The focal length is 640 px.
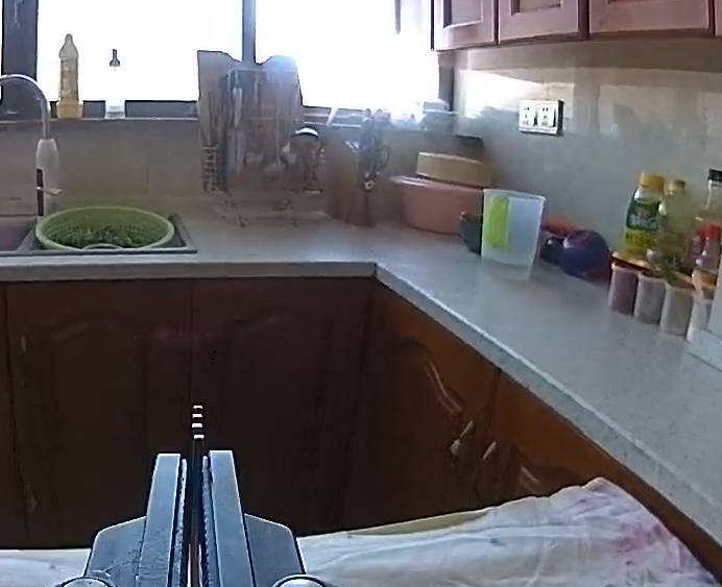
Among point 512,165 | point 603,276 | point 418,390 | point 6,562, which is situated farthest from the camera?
point 512,165

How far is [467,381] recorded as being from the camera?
951 millimetres

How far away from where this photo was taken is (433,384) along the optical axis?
1.05 m

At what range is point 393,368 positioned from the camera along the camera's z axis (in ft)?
3.92

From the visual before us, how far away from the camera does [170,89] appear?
1.82 meters

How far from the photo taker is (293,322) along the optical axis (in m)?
1.25

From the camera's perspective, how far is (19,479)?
1.13 meters

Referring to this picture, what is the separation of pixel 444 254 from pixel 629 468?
83.5 cm

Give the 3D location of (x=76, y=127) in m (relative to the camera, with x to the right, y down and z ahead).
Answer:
(-0.715, -0.438, 1.511)

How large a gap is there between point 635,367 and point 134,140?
1313mm

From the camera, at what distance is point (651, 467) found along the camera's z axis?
2.018 feet

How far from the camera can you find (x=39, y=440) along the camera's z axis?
1.12 metres

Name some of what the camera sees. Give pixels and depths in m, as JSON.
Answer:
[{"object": "table", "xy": [583, 343], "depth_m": 0.941}, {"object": "spotted cloth", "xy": [583, 562], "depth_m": 0.521}]

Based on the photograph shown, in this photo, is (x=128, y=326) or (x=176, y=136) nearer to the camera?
(x=128, y=326)

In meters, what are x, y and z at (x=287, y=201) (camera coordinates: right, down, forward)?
(-0.184, -0.233, 1.626)

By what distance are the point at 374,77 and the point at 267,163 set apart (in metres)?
0.64

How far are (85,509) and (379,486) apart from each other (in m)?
0.60

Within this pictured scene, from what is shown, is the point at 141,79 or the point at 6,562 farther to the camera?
the point at 141,79
